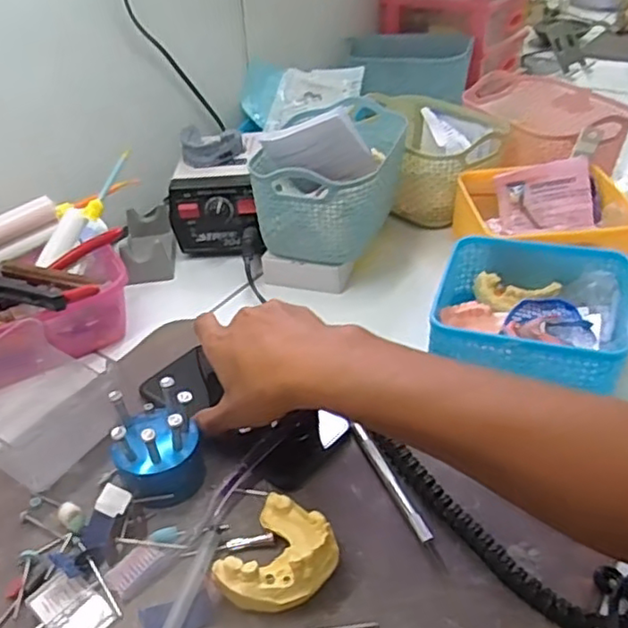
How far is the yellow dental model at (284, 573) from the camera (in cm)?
37.2
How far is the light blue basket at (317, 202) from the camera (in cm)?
62.1
